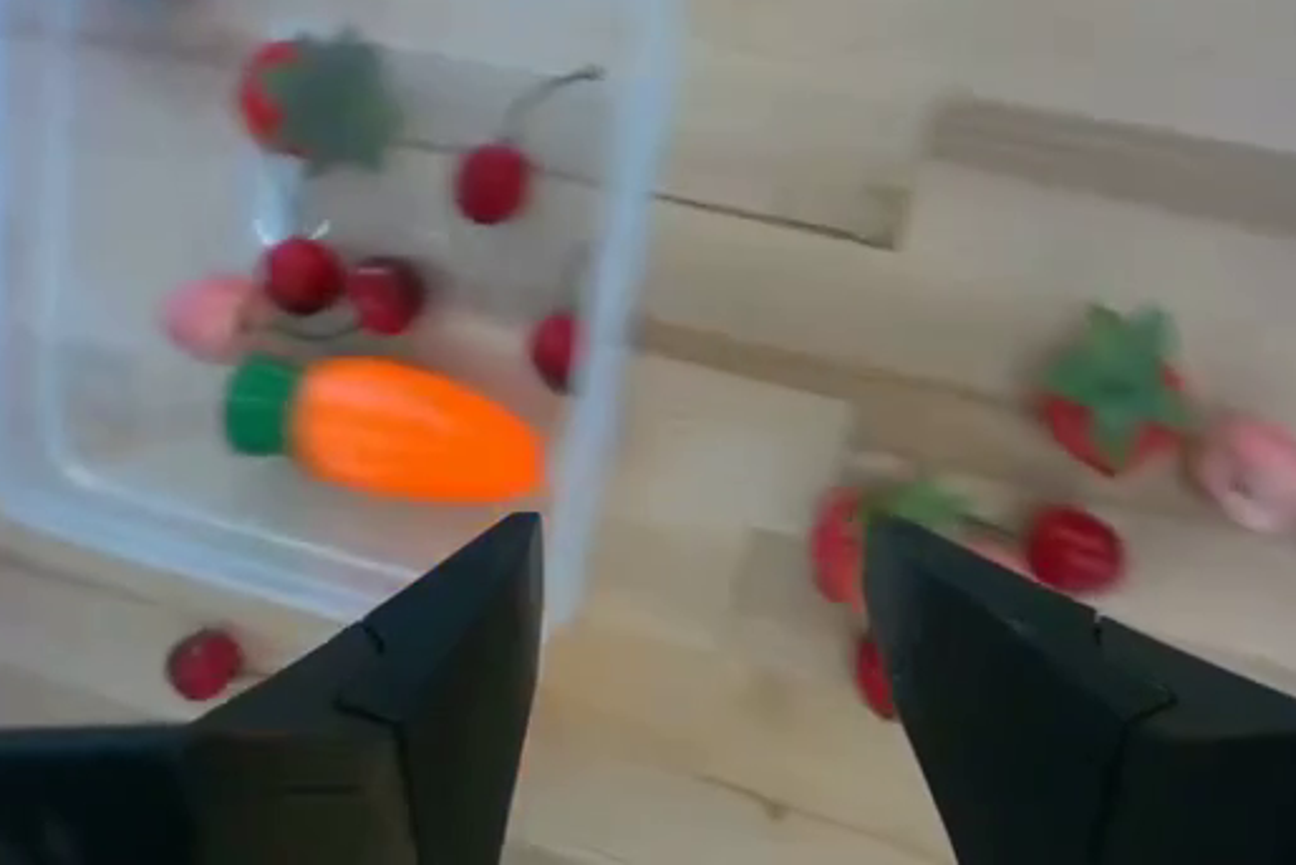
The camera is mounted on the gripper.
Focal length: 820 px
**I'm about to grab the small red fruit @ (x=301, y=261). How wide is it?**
2.2 cm

